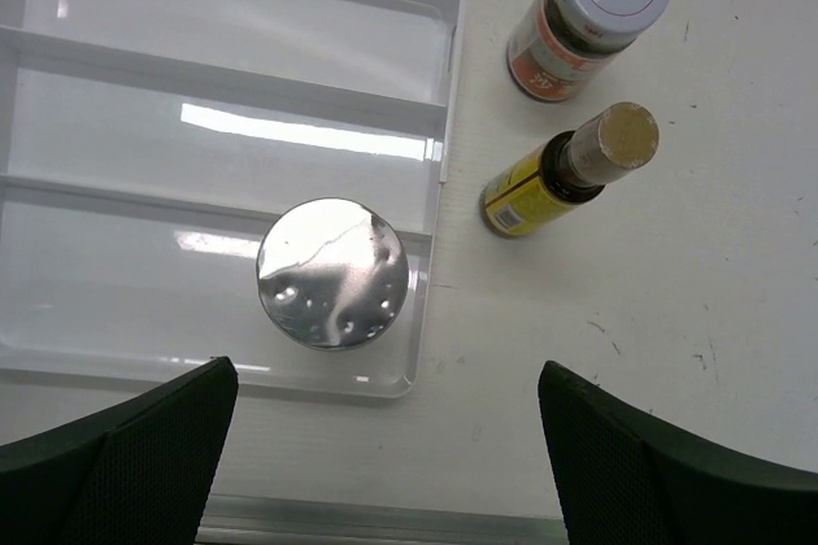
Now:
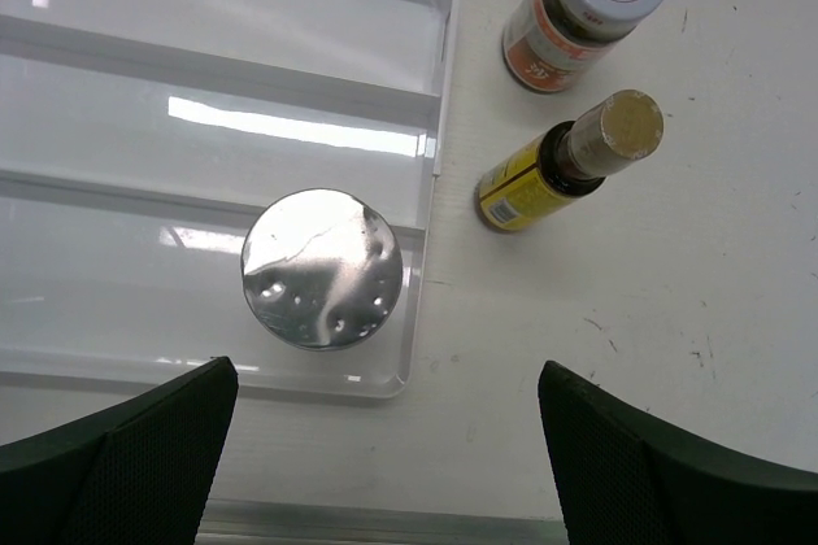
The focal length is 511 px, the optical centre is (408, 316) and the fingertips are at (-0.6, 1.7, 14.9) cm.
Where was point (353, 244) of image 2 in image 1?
[362, 250]
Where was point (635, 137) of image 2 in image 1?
[631, 148]
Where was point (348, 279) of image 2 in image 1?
[357, 283]
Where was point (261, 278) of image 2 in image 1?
[275, 282]
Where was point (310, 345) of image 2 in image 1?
[321, 345]
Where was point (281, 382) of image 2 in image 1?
[291, 381]
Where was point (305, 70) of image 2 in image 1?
[317, 82]
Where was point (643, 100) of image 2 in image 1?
[639, 112]
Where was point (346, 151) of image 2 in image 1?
[356, 157]
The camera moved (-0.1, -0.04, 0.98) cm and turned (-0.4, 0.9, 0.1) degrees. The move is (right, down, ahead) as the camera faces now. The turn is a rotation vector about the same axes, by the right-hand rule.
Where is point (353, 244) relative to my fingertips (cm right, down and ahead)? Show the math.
Same point in image 1: (362, 250)
Lens distortion: small
With the camera's turn undone = (362, 250) rotated by (0.4, -0.9, -0.1) degrees = (354, 246)
Disparity in y = 246 - 244 = 2 px, too small to triangulate
Depth ~ 17.9 cm
Right of the camera = (x - centre x) * depth / focal length = (353 - 408) * 17.9 / 511 = -1.9 cm
Down from the camera = (y - centre y) * depth / focal length = (244 - 316) * 17.9 / 511 = -2.5 cm
From the fingertips = (right, down, depth) - fingertips = (-1.9, -2.5, 17.9) - (-0.6, 1.7, 14.9) = (-1.3, -4.2, 3.0) cm
Between the fingers? no
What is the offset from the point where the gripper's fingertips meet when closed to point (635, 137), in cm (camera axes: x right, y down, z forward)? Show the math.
Same point in image 1: (631, 148)
Lens distortion: small, but the point shifts too little to triangulate reliably
Depth ~ 19.8 cm
Right of the camera = (x - centre x) * depth / focal length = (635 - 408) * 19.8 / 511 = 8.8 cm
Down from the camera = (y - centre y) * depth / focal length = (137 - 316) * 19.8 / 511 = -6.9 cm
From the fingertips = (right, down, depth) - fingertips = (8.8, -6.9, 19.8) - (-0.6, 1.7, 14.9) = (9.4, -8.6, 4.9) cm
Between the fingers? no
